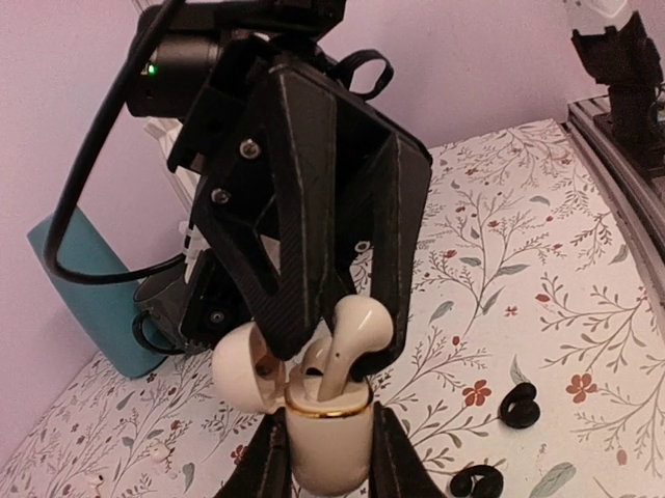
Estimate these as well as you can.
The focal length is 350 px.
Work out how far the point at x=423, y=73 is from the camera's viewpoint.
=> about 56.1 cm
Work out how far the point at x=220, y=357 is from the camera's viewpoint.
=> about 7.7 cm
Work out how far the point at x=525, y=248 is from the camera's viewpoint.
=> about 27.0 cm
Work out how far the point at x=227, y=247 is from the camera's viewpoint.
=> about 10.6 cm
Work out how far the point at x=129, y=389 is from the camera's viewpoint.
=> about 35.6 cm
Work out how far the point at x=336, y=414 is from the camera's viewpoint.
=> about 7.1 cm
